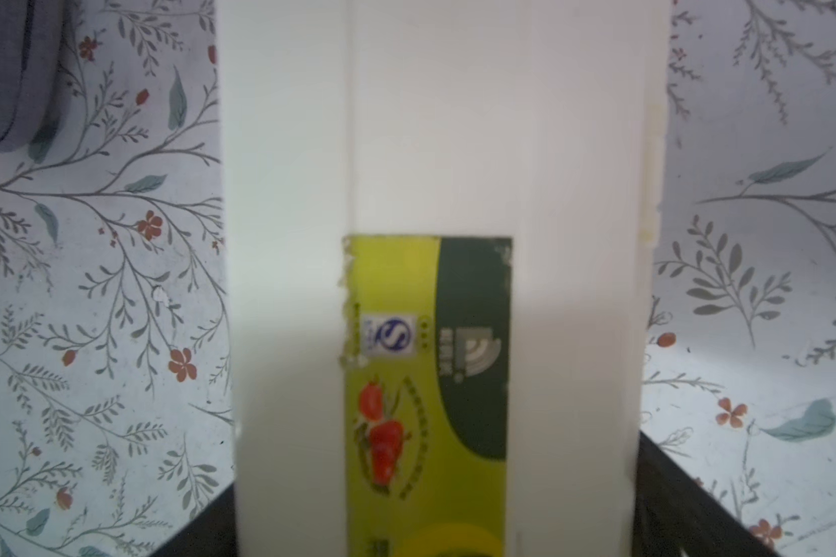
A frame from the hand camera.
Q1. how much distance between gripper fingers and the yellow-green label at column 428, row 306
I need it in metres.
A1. 0.056 metres.

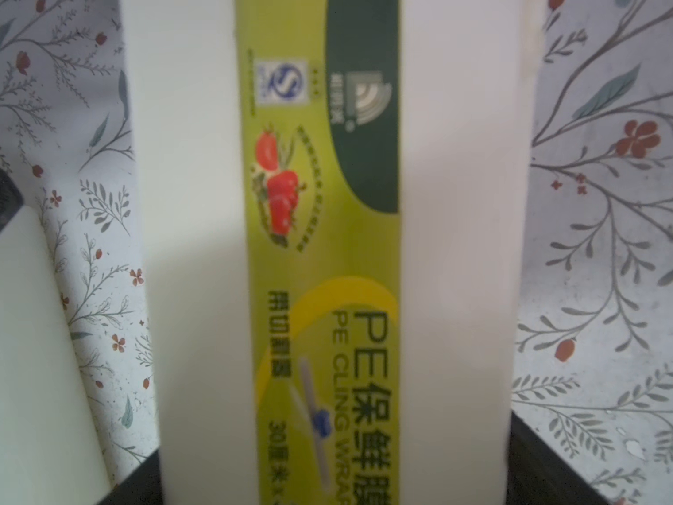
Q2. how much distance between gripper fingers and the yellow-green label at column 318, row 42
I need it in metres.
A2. 0.097 metres.

